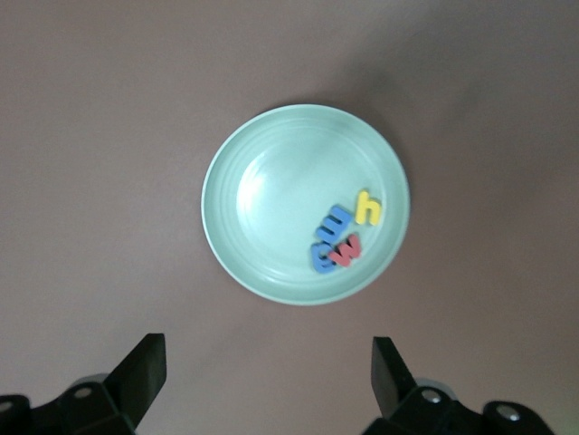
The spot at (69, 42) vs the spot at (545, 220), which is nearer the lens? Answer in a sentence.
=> That would be the spot at (69, 42).
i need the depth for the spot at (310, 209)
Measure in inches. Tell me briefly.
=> Roughly 14.3 inches from the viewpoint.
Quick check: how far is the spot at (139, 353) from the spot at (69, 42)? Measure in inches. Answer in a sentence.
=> They're about 12.7 inches apart.
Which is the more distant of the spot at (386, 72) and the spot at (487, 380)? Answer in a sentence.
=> The spot at (487, 380) lies farther out.
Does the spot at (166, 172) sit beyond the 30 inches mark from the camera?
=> no
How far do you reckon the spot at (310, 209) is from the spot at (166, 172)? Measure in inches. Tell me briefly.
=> Close to 6.0 inches.
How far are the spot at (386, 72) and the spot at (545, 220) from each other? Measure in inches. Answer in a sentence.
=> My estimate is 9.1 inches.
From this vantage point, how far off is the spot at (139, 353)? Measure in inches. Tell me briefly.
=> About 5.1 inches.
